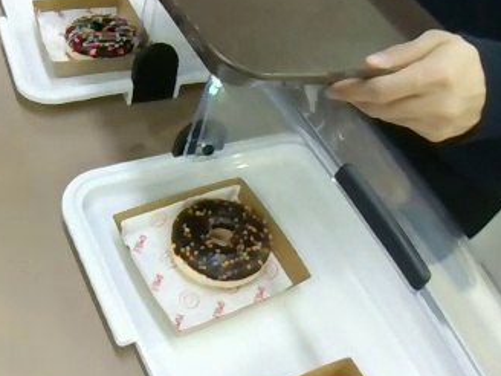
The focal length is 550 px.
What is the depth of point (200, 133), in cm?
52.5
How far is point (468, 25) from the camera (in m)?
0.565
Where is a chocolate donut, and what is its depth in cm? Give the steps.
Pixel: (222, 239)
Opposite edges: (173, 243), (269, 243)
Span in pixels = 269 - 173 = 96 px
Physical span ~ 9.0 cm
Depth = focal length * physical span / span in pixels = 550 * 9.0 / 96 = 51.6 cm
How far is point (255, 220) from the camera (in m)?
0.524
